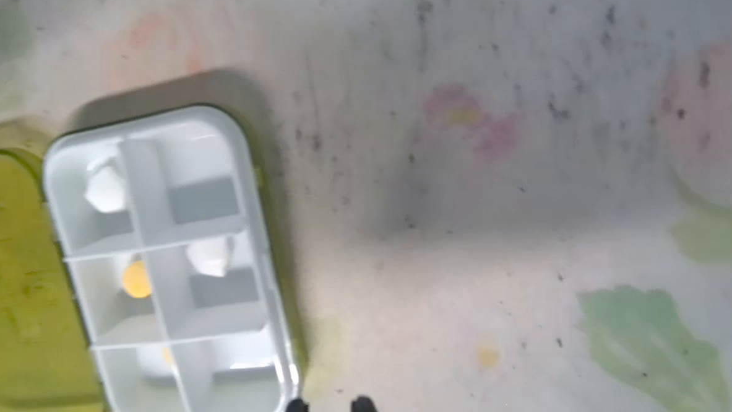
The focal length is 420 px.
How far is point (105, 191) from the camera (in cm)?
13.3
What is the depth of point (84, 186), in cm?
13.4
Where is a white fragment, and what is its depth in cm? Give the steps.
Location: (106, 193)
Edges: (105, 165), (105, 212)
Size in pixels = 212 - 165 = 47 px
True size ≈ 1.6 cm
Depth = focal length · true size / size in pixels = 420 · 1.6 / 47 = 14.3 cm
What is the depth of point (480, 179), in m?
0.123
